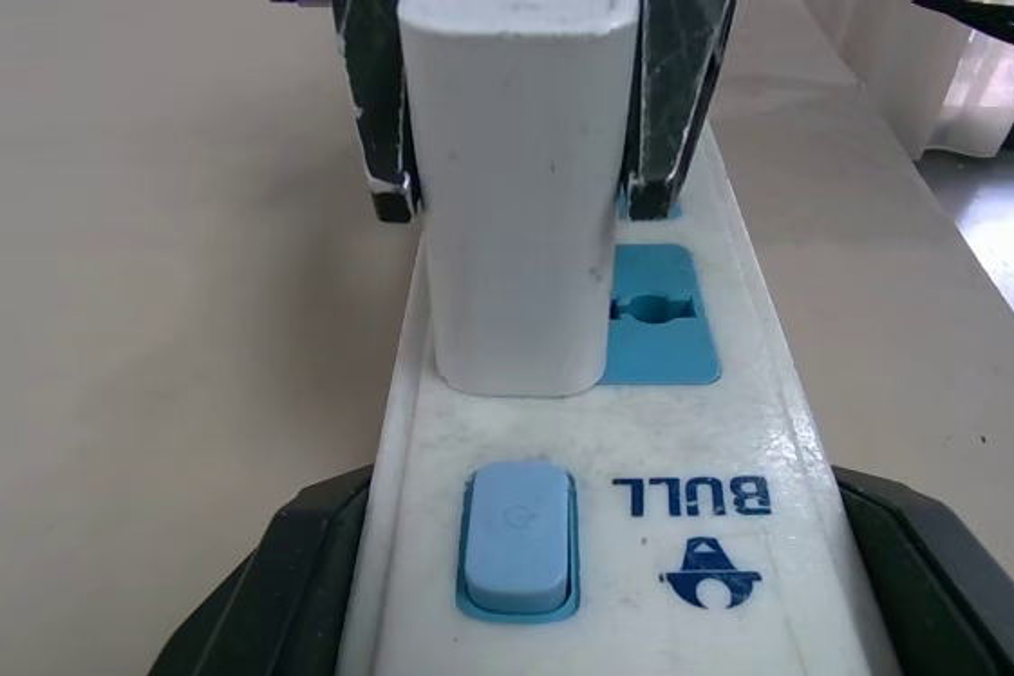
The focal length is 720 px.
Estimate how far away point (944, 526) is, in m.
0.08
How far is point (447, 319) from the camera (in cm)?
8.9
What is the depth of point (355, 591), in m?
0.08
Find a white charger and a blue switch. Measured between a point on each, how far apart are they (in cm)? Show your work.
White charger: pixel (516, 201), depth ≈ 7.5 cm
Blue switch: pixel (516, 539), depth ≈ 7.7 cm
Gap across the image ≈ 3.6 cm
Depth gap = 7.7 − 7.5 = 0.2 cm
Straight-line distance = √(gap across the image² + depth gap²) = √(3.6² + 0.2²) = 3.6 cm
